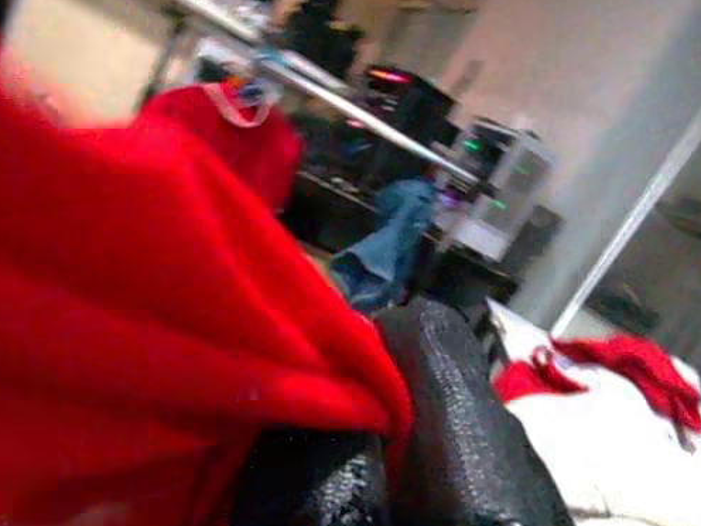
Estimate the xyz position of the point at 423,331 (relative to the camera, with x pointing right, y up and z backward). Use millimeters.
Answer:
(9, -9, -74)

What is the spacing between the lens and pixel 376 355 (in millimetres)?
63

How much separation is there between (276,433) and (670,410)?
74.1 cm

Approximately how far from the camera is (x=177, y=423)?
0.199 feet

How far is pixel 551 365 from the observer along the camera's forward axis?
71.9 cm

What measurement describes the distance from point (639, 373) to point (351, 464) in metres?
0.743

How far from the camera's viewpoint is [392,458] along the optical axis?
0.207 feet

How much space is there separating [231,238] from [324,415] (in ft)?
0.068

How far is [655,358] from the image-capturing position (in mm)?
714

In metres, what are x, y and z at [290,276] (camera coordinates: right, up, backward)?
(-0.006, -0.001, -0.061)

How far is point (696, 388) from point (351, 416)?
766mm

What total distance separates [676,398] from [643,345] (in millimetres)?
76

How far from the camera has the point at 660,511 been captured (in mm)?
380

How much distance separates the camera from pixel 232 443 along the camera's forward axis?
63mm

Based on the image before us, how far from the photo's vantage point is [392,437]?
0.064 meters

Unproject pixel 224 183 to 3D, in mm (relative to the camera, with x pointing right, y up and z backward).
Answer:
(-13, 8, -58)

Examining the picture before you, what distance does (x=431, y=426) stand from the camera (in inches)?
2.42
